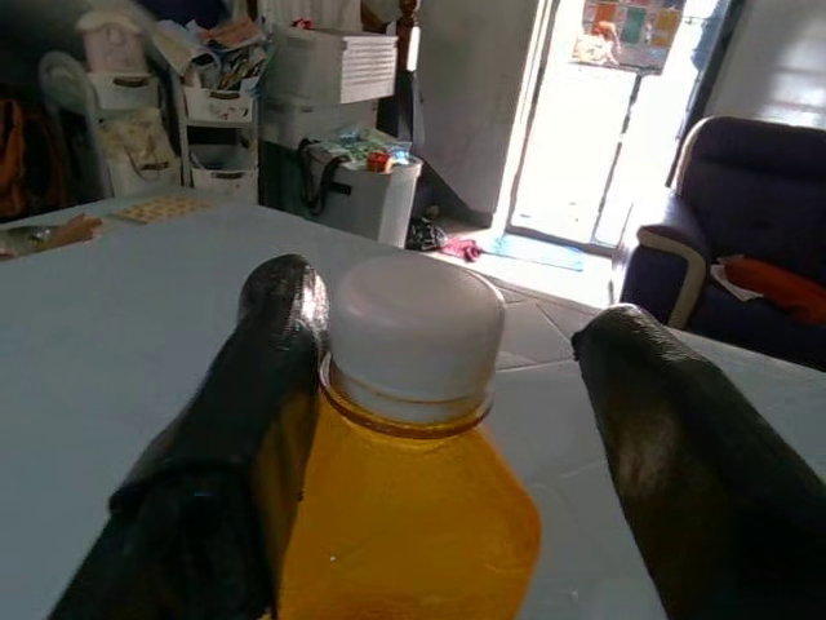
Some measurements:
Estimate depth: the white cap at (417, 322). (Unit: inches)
Roughly 2.9 inches
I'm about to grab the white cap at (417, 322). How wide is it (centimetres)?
Roughly 2.6 centimetres
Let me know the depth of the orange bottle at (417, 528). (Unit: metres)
Roughly 0.093 metres
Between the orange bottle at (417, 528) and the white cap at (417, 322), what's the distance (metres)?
Roughly 0.042 metres
